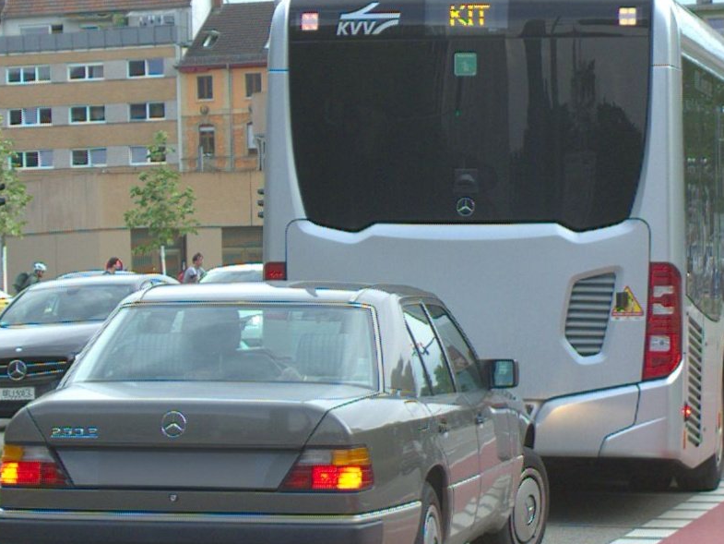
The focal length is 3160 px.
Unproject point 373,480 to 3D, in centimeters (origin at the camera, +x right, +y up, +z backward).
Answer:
(5, -80, -1214)

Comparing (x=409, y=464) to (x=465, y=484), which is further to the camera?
(x=465, y=484)

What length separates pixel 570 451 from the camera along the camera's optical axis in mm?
18470

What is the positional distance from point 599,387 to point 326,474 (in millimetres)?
6420

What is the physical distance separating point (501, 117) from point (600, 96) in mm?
599

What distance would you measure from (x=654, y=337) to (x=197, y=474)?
6527 millimetres

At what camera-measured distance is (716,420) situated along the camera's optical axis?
18669 millimetres

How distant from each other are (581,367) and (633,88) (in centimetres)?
163

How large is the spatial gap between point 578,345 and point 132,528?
6.56m

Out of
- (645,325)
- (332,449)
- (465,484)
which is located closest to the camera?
(332,449)

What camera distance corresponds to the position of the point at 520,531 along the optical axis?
49.5 feet

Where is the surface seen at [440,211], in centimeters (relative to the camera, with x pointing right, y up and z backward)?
(46, 36, -1862)

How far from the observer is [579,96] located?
18349mm

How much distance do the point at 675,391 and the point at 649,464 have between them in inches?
57.3

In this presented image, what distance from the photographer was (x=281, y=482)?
12.2 metres

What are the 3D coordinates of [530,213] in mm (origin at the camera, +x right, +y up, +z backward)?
(986, 340, -18540)

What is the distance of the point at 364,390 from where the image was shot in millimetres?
12709

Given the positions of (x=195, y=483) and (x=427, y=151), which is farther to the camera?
(x=427, y=151)

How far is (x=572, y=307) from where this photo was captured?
60.4 ft

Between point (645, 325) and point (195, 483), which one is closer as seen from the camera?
point (195, 483)

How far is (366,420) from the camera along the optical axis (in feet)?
40.2

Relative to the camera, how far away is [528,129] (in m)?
18.5

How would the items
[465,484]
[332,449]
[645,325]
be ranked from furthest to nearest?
1. [645,325]
2. [465,484]
3. [332,449]
